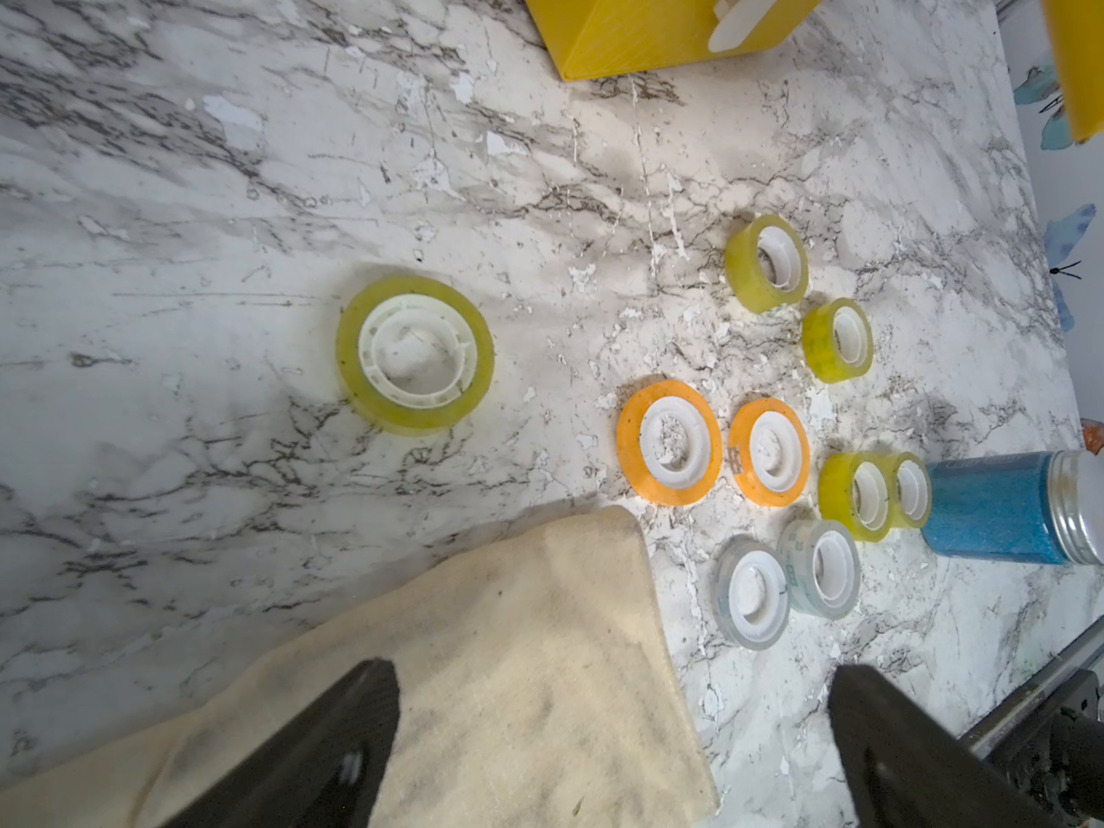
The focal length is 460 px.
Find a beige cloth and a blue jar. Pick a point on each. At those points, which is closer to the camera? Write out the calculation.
Beige cloth: at (544, 717), depth ≈ 16.3 cm
Blue jar: at (1018, 507), depth ≈ 27.1 cm
Comparison: 16.3 < 27.1
Closer: beige cloth
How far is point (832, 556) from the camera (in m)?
0.255
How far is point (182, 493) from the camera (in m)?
0.130
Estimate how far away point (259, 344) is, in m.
0.144
